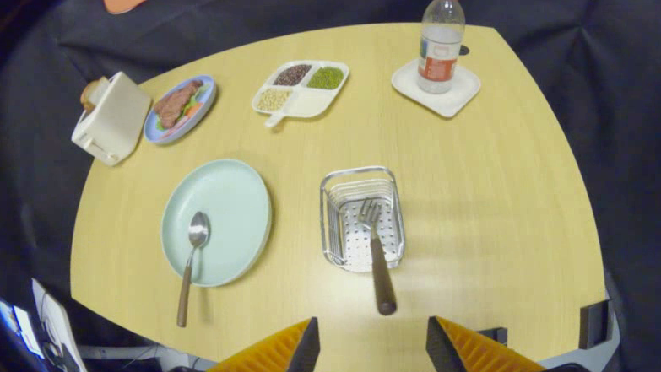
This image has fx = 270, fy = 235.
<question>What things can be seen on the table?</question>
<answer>There is a toaster with bread, a plate of food, a divided dish, a bottle on a white plate, a round plate, a spoon, a wire basket and a fork.</answer>
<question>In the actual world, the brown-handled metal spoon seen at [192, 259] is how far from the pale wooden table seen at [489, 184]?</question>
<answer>Straight line: 42.5 cm.</answer>
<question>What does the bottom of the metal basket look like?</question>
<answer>It is shiny metal dotted with small holes.</answer>
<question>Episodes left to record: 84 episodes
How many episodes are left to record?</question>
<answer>There are 84 episodes left to record.</answer>
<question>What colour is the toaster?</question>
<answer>White</answer>
